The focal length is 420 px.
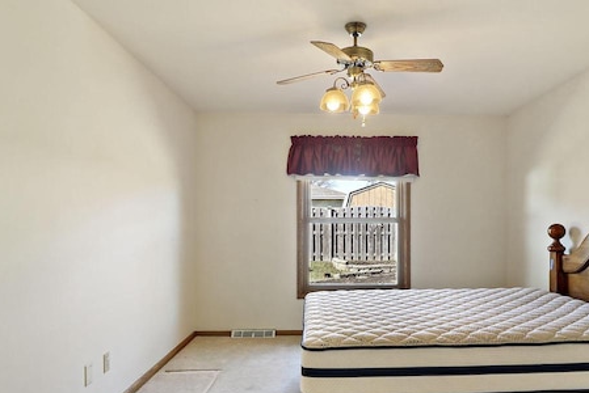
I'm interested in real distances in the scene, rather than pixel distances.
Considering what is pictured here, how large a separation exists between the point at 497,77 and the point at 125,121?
2.90 meters

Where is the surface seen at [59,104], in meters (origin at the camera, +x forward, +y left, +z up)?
(2.38, 1.21, 0.47)

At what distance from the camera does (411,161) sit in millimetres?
4419

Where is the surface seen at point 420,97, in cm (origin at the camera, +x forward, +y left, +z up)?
(392, -121, 94)

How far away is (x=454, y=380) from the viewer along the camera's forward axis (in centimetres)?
183

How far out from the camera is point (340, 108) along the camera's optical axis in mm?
2628

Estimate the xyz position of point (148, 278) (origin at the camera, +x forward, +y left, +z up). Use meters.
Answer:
(3.39, 1.13, -0.65)

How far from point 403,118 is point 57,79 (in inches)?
128

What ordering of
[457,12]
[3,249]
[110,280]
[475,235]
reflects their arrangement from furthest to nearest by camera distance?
[475,235] → [110,280] → [457,12] → [3,249]

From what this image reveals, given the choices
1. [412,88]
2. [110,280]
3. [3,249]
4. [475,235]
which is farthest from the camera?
[475,235]

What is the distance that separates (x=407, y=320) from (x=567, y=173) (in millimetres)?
2128

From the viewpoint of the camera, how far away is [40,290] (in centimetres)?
214

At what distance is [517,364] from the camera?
1.82 meters

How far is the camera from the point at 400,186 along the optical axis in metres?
4.60

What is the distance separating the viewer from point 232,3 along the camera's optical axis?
2.42 metres

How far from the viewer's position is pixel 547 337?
1.86 m

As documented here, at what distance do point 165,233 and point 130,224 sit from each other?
26.5 inches

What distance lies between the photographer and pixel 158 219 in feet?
11.9

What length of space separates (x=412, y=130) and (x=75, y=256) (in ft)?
11.2

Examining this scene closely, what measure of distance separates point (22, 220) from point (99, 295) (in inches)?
30.6

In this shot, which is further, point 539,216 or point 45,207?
point 539,216

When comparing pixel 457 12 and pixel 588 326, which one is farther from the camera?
pixel 457 12

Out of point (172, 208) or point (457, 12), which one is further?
point (172, 208)
